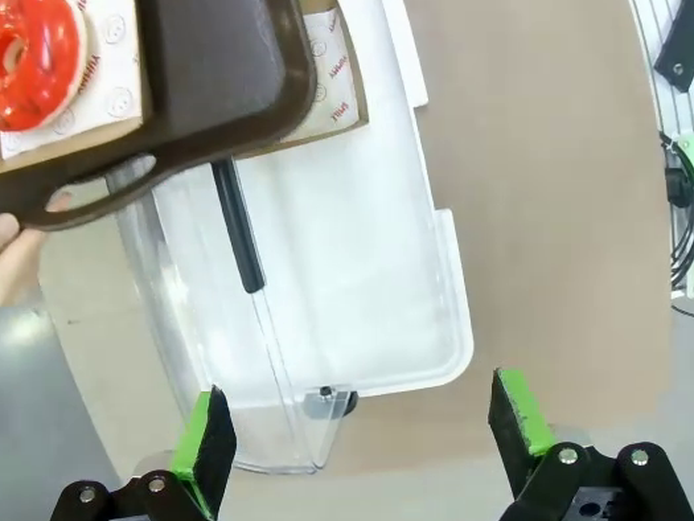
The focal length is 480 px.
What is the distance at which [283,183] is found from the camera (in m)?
0.438

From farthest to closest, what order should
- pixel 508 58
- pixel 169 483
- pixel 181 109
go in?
pixel 508 58, pixel 181 109, pixel 169 483

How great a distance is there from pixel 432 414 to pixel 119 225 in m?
0.392

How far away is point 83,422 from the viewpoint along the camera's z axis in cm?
144.2

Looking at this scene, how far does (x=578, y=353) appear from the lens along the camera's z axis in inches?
19.97

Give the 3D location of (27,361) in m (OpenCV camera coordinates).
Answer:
(-1.104, 0.360, 1.383)

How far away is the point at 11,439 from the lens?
57.36 inches

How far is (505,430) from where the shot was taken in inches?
5.04

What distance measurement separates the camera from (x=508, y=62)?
17.28 inches

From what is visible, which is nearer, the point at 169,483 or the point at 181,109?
the point at 169,483

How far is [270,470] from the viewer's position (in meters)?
0.502

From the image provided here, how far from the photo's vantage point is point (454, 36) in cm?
43.2

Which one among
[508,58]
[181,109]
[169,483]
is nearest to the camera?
[169,483]

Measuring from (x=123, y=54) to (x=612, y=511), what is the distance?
1.034 ft

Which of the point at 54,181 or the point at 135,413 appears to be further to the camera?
the point at 135,413

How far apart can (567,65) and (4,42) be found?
1.654 ft

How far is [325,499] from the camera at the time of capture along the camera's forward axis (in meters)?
0.549

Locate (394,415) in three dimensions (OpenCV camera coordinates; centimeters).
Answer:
(5.4, 17.1, 51.0)

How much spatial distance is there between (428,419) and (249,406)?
0.199 metres

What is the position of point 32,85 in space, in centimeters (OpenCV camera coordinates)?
(-19.1, -10.8, 23.5)

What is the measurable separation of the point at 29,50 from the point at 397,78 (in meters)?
0.313

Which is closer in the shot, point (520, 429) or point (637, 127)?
point (520, 429)

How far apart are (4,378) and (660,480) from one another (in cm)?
189.3
